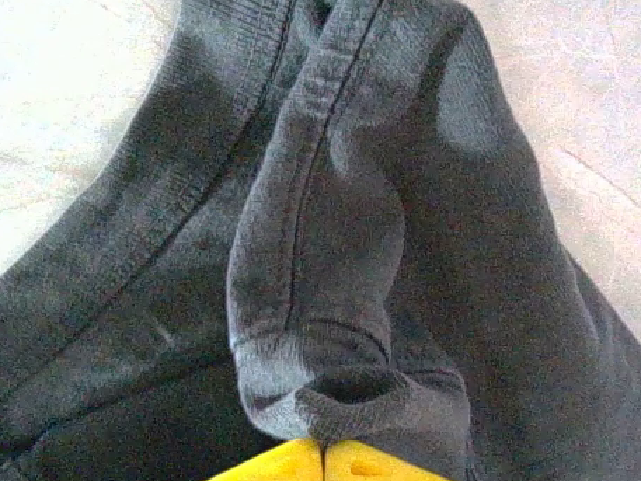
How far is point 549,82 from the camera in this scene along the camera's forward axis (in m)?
0.156

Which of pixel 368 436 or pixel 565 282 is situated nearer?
pixel 368 436

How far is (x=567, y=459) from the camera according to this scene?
0.541 feet

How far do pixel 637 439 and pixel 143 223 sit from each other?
0.171 m

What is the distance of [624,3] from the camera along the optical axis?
153mm

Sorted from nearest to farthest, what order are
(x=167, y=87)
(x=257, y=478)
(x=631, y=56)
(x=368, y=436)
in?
(x=257, y=478) → (x=368, y=436) → (x=167, y=87) → (x=631, y=56)

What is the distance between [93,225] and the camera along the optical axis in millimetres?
140

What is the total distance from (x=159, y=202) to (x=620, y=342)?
149mm

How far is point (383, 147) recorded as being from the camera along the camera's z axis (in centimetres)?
13.3

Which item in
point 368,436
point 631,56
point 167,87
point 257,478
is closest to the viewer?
point 257,478

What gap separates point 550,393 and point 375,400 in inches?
3.29

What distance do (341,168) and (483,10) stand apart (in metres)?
0.061

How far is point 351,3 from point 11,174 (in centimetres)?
9.1

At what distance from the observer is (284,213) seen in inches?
4.81

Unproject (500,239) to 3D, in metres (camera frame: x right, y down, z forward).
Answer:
(0.046, 0.000, 0.142)

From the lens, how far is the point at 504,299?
5.77 inches

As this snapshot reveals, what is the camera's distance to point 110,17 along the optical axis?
128mm

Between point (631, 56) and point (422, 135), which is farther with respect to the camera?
point (631, 56)

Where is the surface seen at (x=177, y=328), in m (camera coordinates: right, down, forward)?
(-0.039, 0.024, 0.148)

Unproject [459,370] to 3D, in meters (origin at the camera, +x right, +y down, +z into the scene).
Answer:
(0.040, 0.037, 0.155)

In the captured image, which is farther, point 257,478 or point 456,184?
point 456,184

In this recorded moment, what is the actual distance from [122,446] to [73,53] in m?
0.102

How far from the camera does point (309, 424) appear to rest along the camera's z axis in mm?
87
